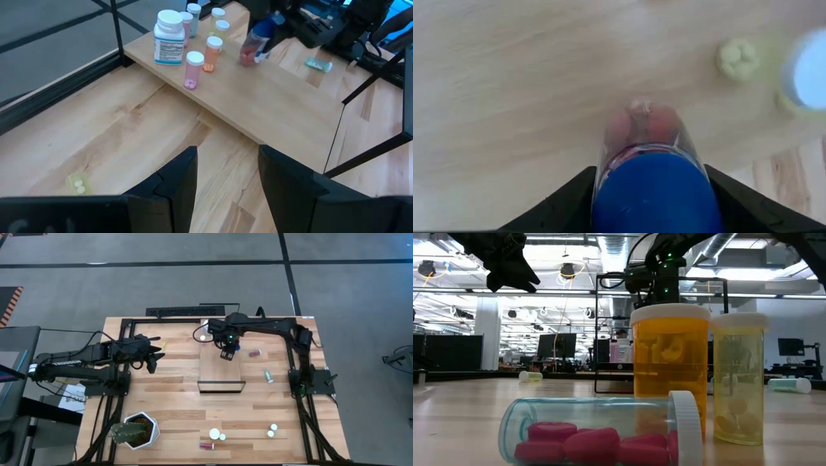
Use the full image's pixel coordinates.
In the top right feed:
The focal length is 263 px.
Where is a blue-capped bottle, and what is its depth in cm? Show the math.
Location: (652, 187)
Endpoints: (595, 188), (712, 188)
Size in the image = 712 − 595 = 117 px
Real size ≈ 3.4 cm
Depth = focal length × real size ÷ size in the image = 263 × 3.4 ÷ 117 = 7.6 cm
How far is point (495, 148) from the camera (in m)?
0.14
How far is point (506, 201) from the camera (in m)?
0.16
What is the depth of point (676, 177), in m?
0.07
